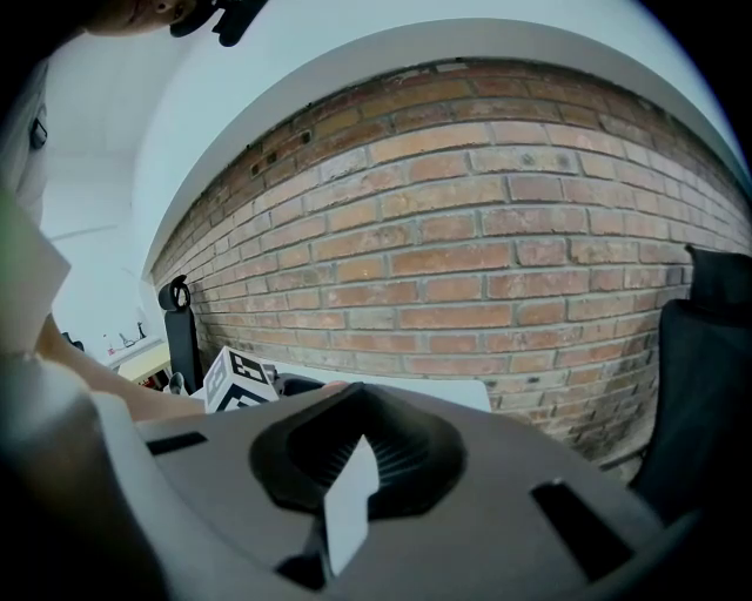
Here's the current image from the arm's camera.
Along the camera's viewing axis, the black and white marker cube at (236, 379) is 150 mm out.
